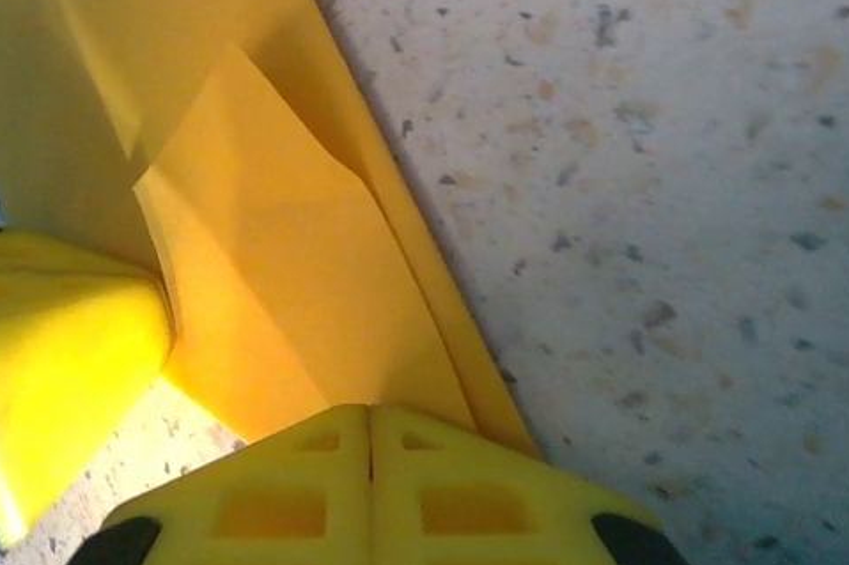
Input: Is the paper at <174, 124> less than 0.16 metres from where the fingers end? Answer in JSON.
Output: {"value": true}
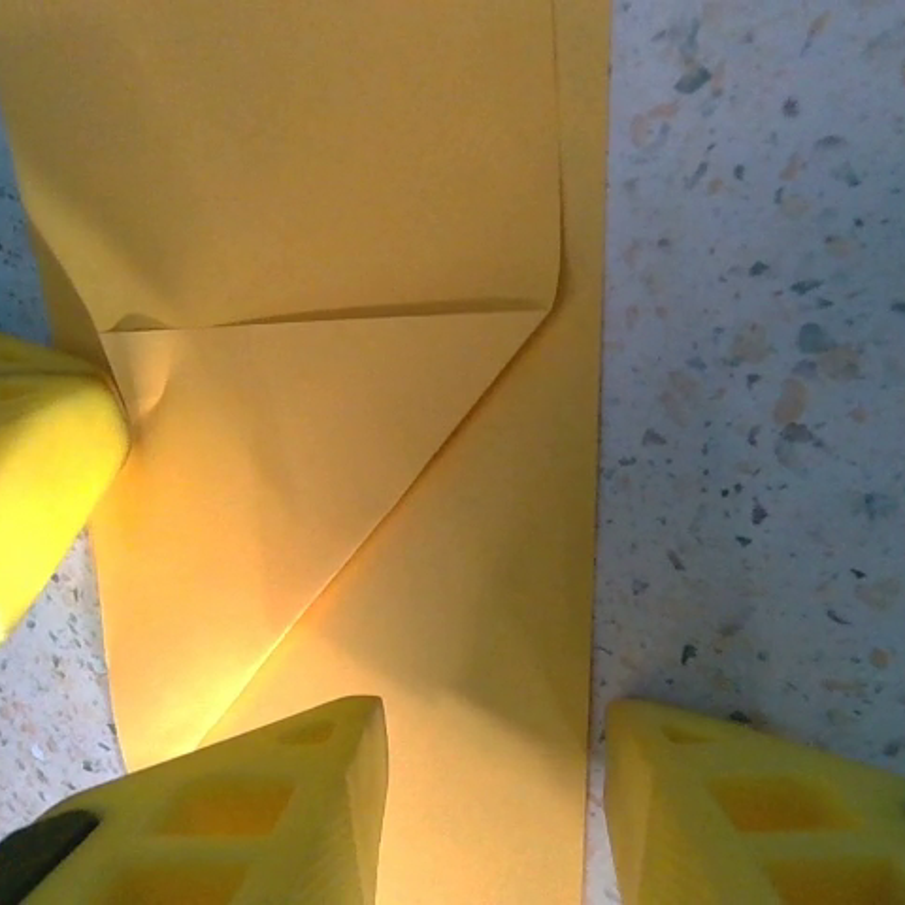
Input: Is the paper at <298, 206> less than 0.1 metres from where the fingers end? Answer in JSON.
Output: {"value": true}
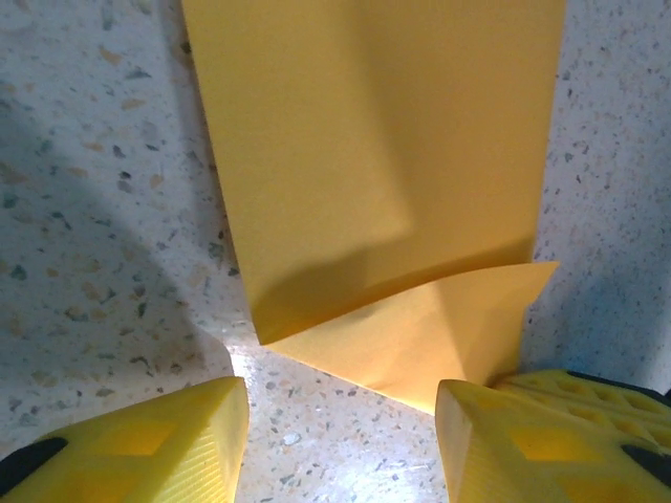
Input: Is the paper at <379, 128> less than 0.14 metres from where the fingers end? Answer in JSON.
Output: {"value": true}
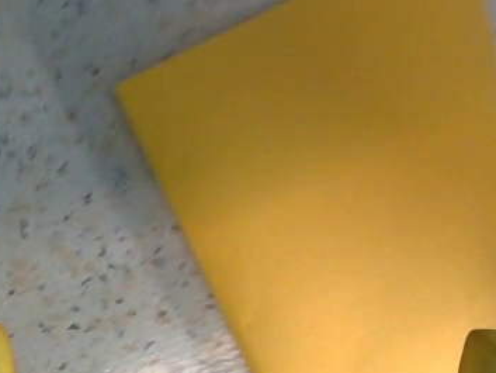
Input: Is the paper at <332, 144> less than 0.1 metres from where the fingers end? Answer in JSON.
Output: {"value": true}
